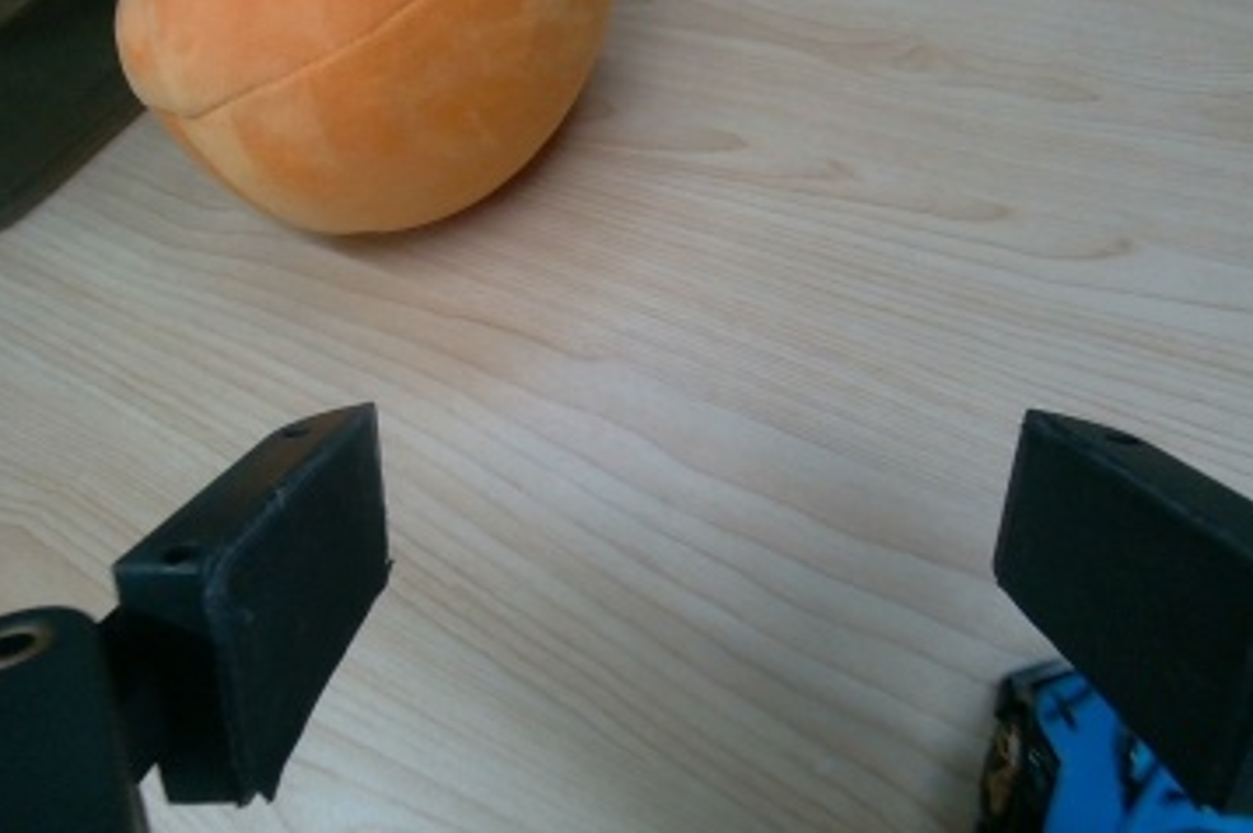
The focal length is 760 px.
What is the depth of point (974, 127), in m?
0.24
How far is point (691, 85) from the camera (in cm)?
26.9
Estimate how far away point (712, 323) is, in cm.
21.7
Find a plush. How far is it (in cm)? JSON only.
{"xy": [365, 99], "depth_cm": 18.5}
